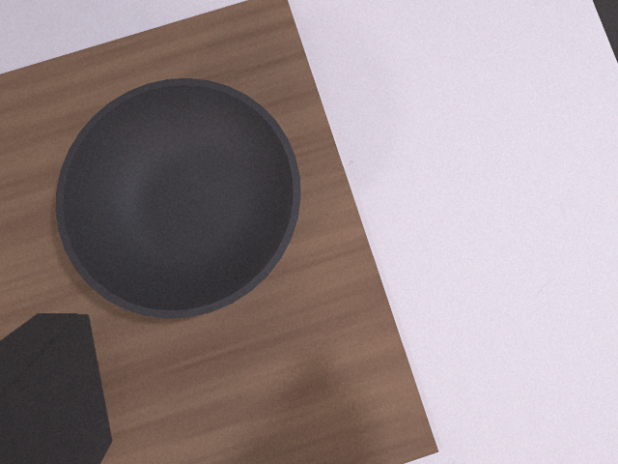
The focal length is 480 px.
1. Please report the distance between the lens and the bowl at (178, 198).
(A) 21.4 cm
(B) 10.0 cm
(A) 21.4 cm
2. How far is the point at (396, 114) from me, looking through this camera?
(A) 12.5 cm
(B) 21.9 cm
(B) 21.9 cm
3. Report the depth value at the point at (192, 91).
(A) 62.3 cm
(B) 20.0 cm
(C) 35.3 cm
(B) 20.0 cm
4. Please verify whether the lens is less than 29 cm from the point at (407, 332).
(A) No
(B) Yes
(B) Yes
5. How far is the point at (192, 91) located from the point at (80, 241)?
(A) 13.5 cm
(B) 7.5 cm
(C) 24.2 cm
(B) 7.5 cm
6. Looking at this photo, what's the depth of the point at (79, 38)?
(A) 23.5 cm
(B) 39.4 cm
(A) 23.5 cm
